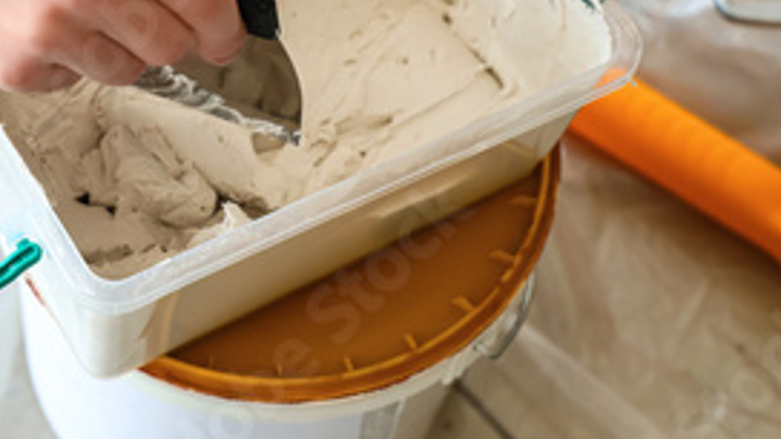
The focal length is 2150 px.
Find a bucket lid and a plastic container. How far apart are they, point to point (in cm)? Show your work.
Bucket lid: pixel (380, 308), depth ≈ 96.1 cm
Plastic container: pixel (285, 230), depth ≈ 87.1 cm
Offset in the image plane ≈ 6.4 cm
Depth offset = 96.1 - 87.1 = 9.0 cm
Total distance = √(offset in the image plane² + depth offset²) = √(6.4² + 9.0²) = 11.0 cm
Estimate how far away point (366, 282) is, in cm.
96.8
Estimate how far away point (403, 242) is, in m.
0.979
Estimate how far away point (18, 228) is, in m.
0.872
